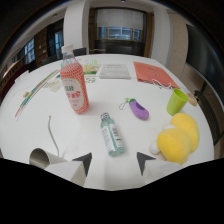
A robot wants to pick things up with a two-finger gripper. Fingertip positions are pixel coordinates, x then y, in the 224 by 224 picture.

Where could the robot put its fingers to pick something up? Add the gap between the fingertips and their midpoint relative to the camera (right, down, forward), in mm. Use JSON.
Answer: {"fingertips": [[98, 136], [119, 131]], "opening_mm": 59, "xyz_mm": [-7, 57, 228]}

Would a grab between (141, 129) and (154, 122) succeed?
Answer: No

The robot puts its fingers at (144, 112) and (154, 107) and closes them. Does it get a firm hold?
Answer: No

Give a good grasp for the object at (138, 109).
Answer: [[131, 120], [150, 113]]

